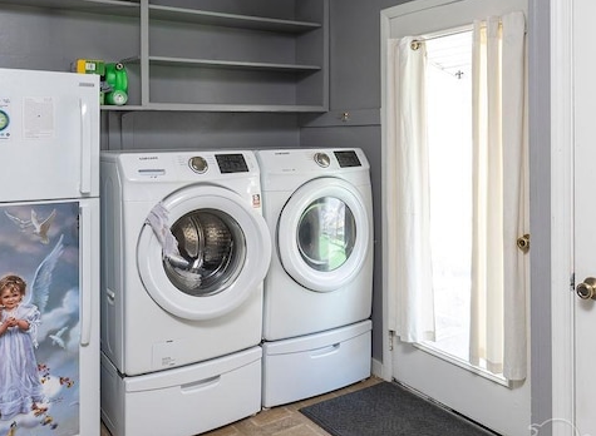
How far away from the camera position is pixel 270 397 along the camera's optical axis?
2.96 meters

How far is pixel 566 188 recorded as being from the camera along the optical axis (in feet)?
6.10

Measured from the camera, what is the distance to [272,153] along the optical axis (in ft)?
9.61

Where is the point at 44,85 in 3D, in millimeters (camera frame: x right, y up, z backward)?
(-994, 519, -2217)

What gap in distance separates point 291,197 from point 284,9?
5.06 ft

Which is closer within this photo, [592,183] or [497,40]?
[592,183]

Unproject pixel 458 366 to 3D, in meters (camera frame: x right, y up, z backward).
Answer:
(0.78, -0.73, -2.92)

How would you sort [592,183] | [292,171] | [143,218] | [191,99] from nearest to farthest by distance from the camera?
1. [592,183]
2. [143,218]
3. [292,171]
4. [191,99]

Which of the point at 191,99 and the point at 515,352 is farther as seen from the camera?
the point at 191,99

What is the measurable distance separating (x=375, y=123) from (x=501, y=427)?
1.65m

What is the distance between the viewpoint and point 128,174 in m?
2.42

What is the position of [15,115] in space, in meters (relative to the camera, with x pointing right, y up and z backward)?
(-1.08, 0.39, -2.16)

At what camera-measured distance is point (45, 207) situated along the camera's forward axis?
7.38 ft

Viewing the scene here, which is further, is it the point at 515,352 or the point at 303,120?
the point at 303,120

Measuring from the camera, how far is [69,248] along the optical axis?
232 cm

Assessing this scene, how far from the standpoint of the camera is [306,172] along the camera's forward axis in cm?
296

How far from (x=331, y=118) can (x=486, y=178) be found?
1209 millimetres

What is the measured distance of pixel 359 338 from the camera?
3271mm

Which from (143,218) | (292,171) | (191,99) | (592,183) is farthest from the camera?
(191,99)

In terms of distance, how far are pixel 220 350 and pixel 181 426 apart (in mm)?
377

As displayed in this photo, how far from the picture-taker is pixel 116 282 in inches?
98.9

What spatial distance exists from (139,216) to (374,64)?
5.29 feet

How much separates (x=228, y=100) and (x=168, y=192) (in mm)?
1286
